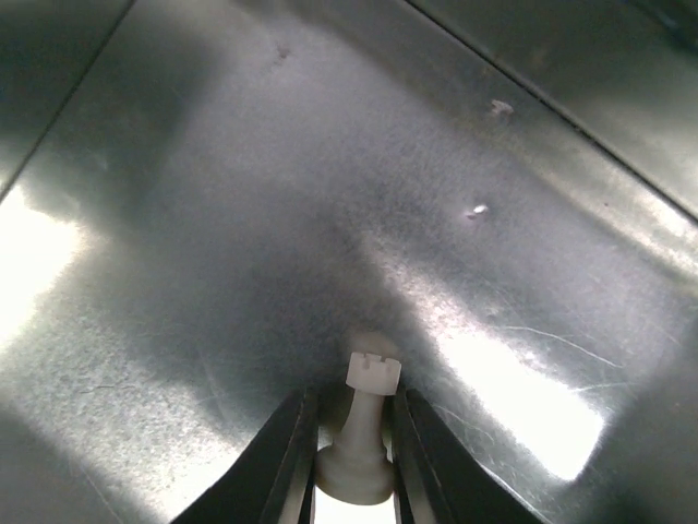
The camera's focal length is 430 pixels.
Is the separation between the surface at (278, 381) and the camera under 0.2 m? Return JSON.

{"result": true}

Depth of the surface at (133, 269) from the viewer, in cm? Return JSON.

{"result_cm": 10.0}

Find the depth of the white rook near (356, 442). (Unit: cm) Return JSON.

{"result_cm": 8.6}

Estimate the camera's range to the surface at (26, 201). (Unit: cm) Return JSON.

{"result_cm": 10.0}

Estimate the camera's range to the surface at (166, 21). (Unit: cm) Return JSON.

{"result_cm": 9.6}

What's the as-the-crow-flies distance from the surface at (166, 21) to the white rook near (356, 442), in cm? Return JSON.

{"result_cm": 10.1}

